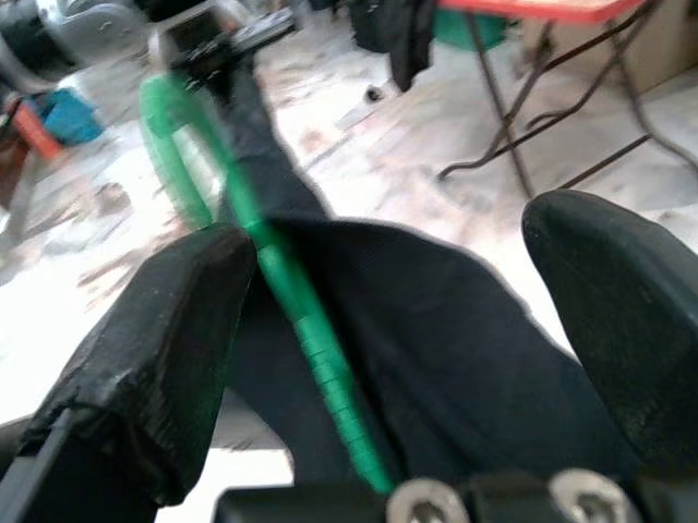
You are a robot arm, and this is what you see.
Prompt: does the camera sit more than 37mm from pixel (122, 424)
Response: Yes.

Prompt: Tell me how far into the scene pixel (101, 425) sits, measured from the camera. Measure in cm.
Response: 6.9cm.

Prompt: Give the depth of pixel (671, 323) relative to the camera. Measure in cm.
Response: 6.1cm.

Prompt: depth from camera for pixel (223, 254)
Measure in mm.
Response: 77mm.

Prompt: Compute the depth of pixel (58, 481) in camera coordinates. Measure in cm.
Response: 6.2cm.

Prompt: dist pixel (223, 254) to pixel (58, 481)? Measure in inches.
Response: 1.6in.

